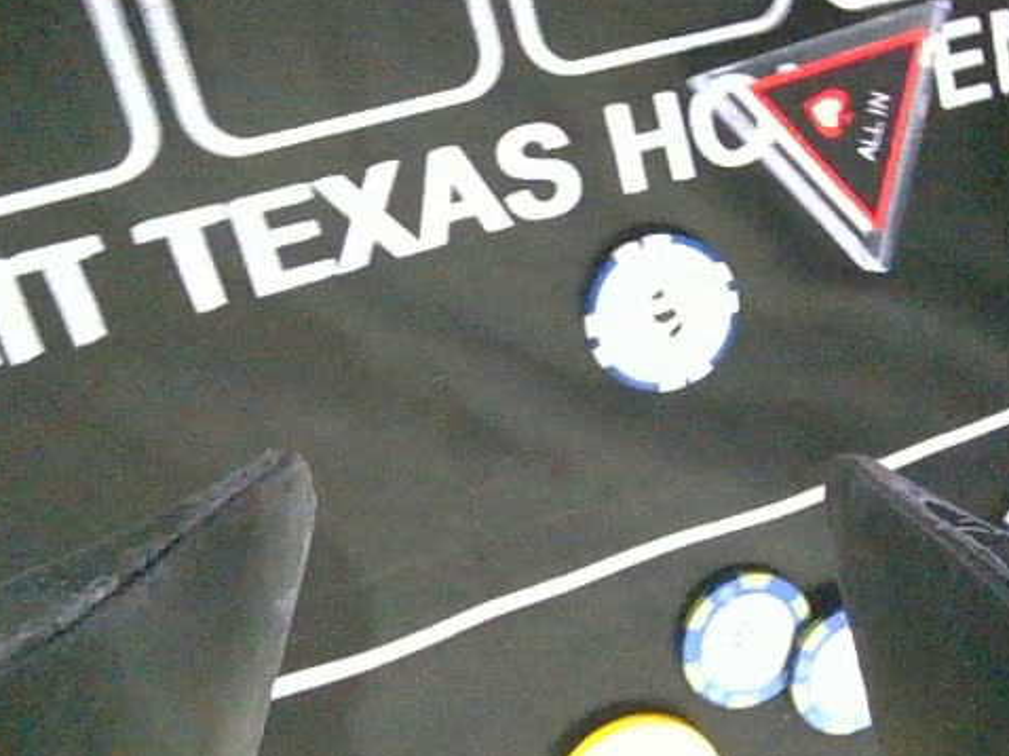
Query: Which vertical rule-of-thirds line is the blue-white chip located at <663, 305> nearer to: right or left?
Result: right
Query: If the photo were cut vertically halfway between the blue-and-white chip located at <832, 706> and the blue-white chip located at <663, 305>, would the blue-white chip located at <663, 305> be on the left or right piece?
Result: left
Query: With y measured upward from the image's bottom edge, is the y of the blue-white chip located at <663, 305> less than the y of the blue-and-white chip located at <832, 706>?
Result: no
